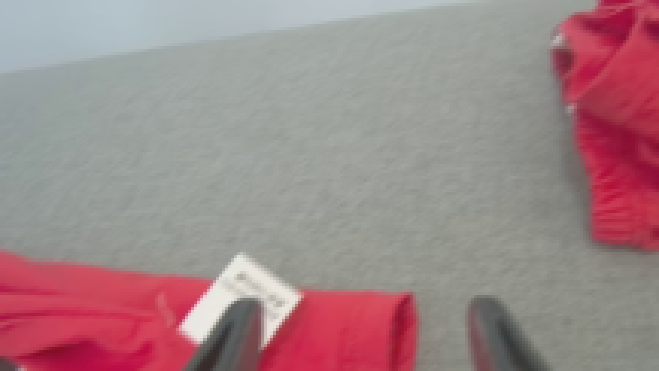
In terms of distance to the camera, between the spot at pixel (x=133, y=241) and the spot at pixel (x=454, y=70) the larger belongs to the spot at pixel (x=454, y=70).
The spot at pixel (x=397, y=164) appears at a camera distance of 0.231 m.
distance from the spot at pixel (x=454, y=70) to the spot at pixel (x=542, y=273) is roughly 0.142 m
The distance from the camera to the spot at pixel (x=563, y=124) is 0.227 m.
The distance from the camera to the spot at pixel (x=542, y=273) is 0.173 m.
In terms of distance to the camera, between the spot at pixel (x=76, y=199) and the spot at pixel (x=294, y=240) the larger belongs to the spot at pixel (x=76, y=199).
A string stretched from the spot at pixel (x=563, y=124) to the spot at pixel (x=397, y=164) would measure 0.076 m.
